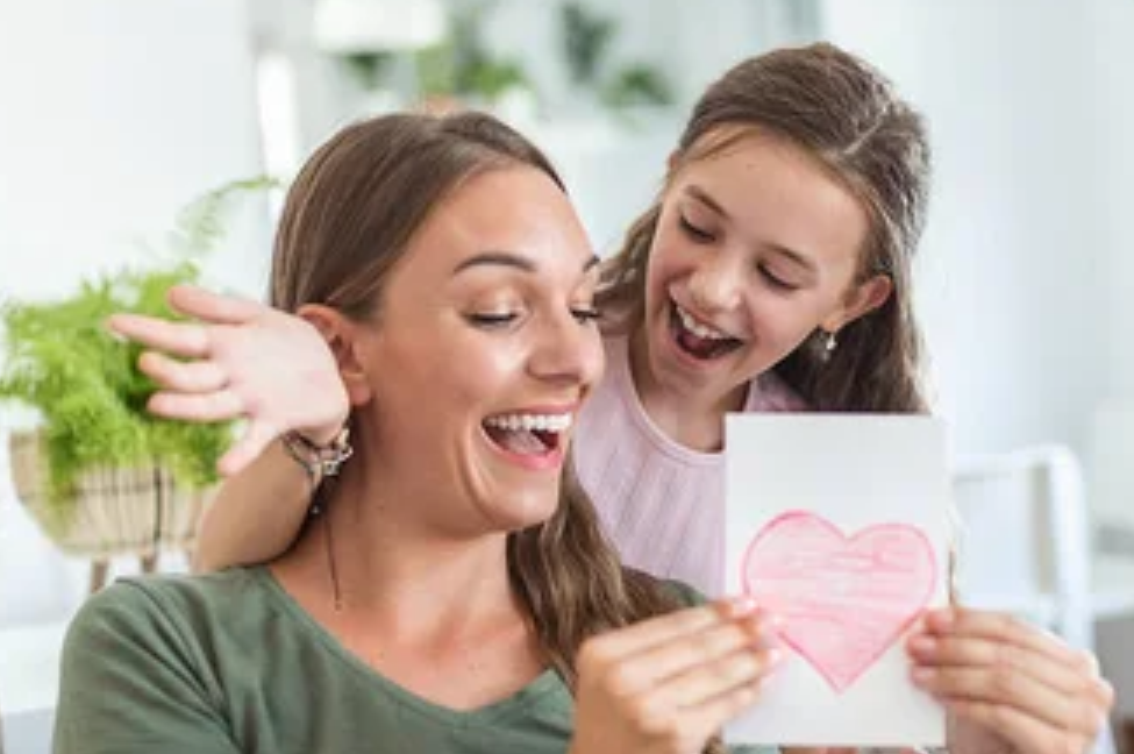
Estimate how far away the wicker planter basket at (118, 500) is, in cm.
230.9
